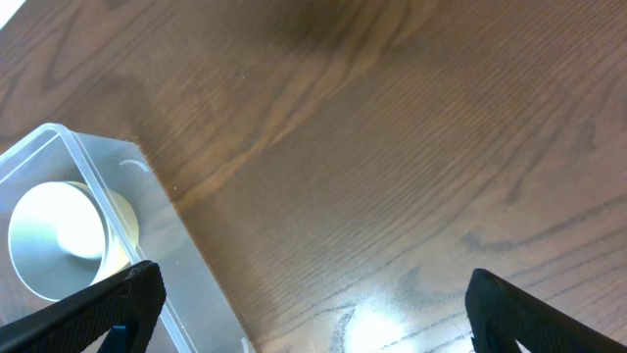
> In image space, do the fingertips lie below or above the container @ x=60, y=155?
below
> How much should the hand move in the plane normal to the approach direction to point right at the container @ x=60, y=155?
0.252 meters left / 0.041 meters down
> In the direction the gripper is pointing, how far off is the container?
approximately 0.220 meters
